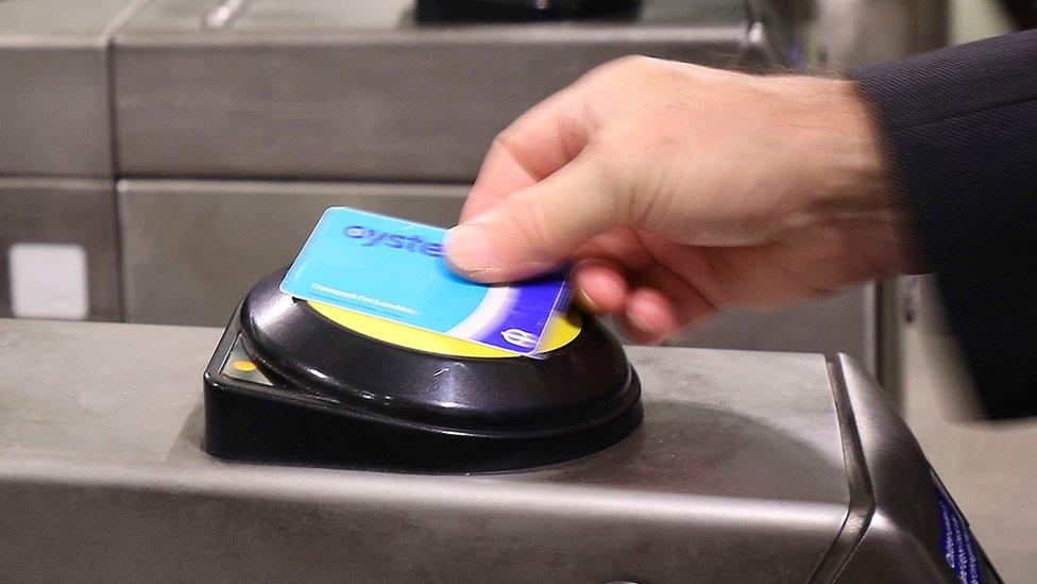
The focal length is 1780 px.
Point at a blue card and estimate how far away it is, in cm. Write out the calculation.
Pixel: (417, 283)
Endpoints: (304, 249), (548, 319)
Size in the image = sqrt((548 - 304)**2 + (319 - 249)**2) = 254 px
Physical size ~ 8.3 cm
Depth = focal length * physical size / size in the image = 1780 * 8.3 / 254 = 58.2 cm
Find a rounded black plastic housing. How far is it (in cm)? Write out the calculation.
Pixel: (407, 398)
Endpoints: (206, 385), (640, 411)
Size in the image = sqrt((640 - 206)**2 + (411 - 385)**2) = 435 px
Physical size ~ 13.6 cm
Depth = focal length * physical size / size in the image = 1780 * 13.6 / 435 = 55.7 cm
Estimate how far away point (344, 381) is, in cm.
55.4
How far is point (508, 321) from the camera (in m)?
0.575
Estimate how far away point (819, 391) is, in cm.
62.5
